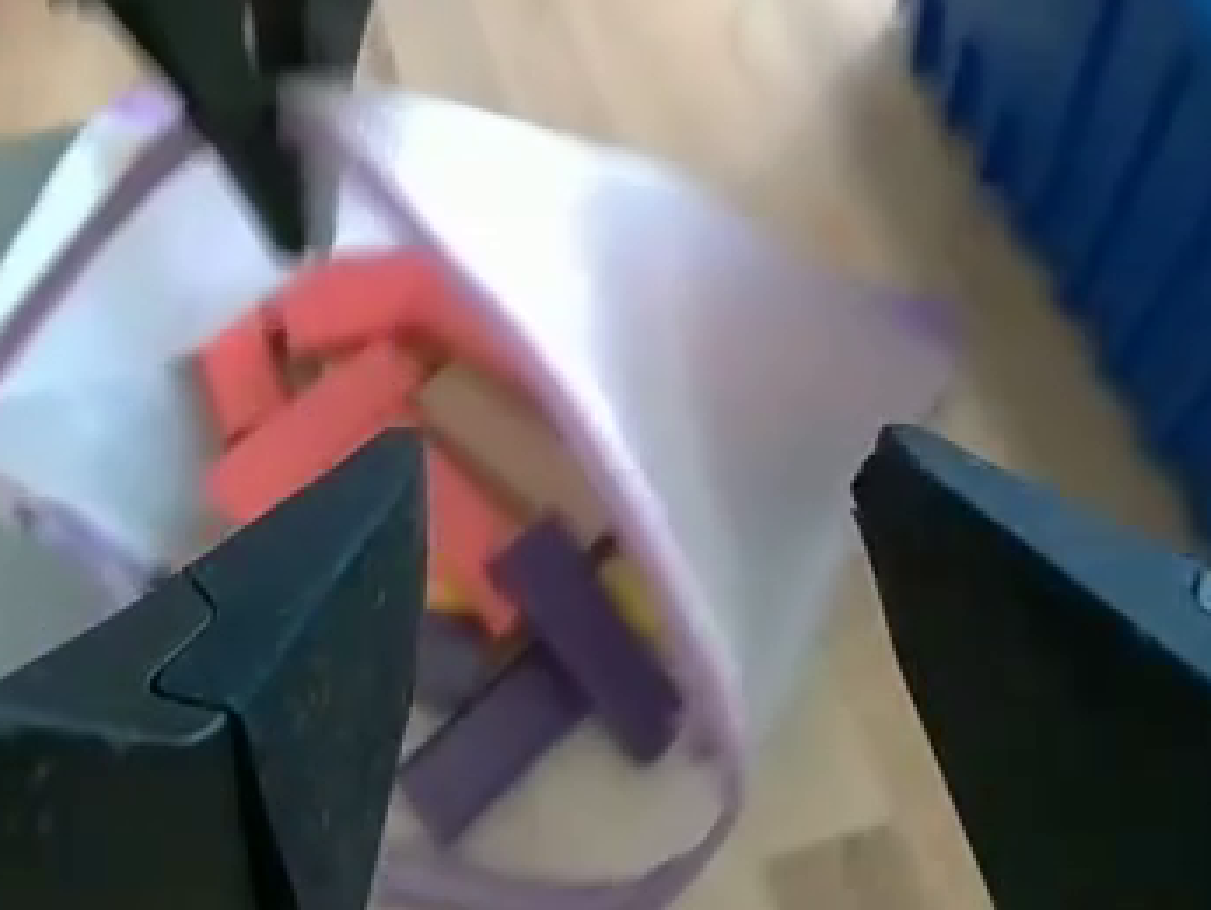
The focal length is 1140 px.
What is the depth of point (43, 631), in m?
0.344
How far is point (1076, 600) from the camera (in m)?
0.072
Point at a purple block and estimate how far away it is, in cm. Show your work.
Position in the image: (544, 568)
Opposite edges: (520, 540), (672, 741)
Size in the image = √((672 - 520)² + (741 - 540)²) = 252 px
Actual size ≈ 7.3 cm
Depth = focal length · actual size / size in the image = 1140 · 7.3 / 252 = 33.0 cm
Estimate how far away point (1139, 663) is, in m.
0.066
